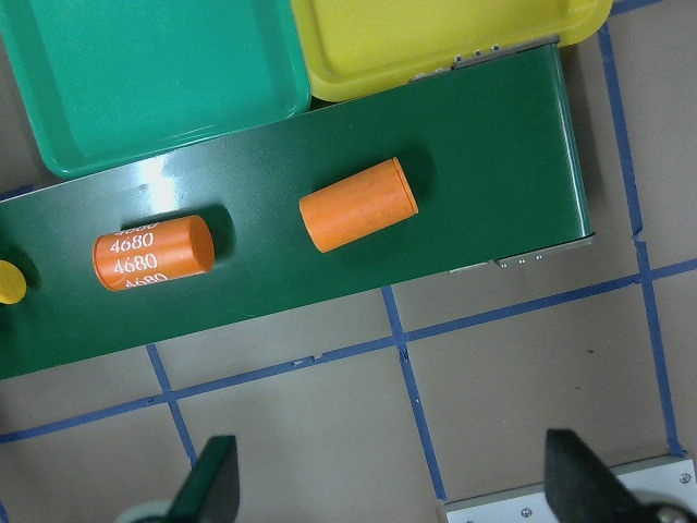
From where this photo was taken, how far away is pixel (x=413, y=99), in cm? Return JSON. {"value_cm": 38.8}
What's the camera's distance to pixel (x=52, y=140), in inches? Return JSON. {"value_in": 18.0}
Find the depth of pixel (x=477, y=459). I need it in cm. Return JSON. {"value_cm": 52.4}
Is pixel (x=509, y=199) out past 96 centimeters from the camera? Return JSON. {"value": false}
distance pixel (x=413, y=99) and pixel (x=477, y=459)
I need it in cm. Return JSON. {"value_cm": 36.6}
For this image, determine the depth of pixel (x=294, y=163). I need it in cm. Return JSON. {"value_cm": 40.2}
